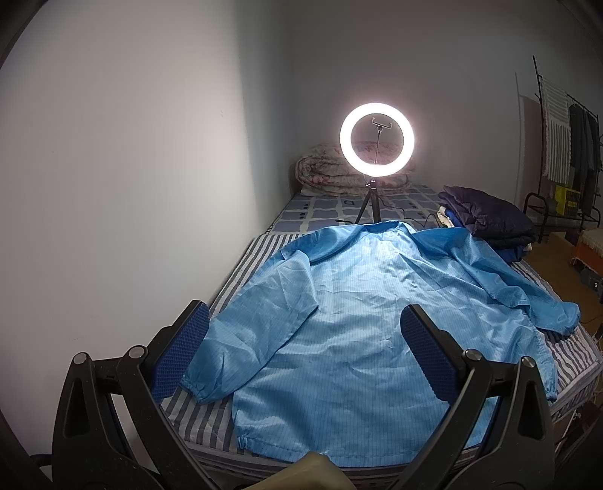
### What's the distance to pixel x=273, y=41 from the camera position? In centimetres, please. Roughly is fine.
88cm

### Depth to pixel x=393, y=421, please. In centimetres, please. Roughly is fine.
24cm

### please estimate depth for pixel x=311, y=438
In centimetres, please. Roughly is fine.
22cm

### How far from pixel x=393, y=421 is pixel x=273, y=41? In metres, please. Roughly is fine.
1.47m

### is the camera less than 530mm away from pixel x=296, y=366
Yep

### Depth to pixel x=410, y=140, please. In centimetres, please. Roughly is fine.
69cm

